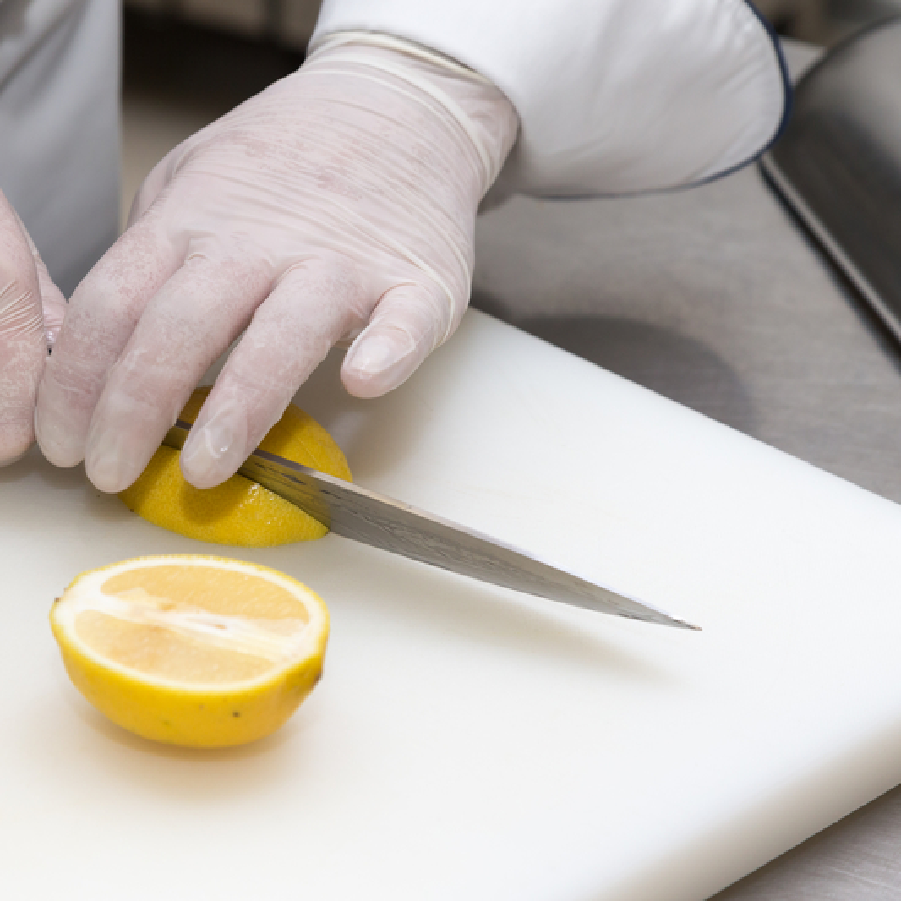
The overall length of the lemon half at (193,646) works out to 6.9 cm.
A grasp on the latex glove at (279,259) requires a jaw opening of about 10.2 cm.
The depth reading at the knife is 46.0 cm.
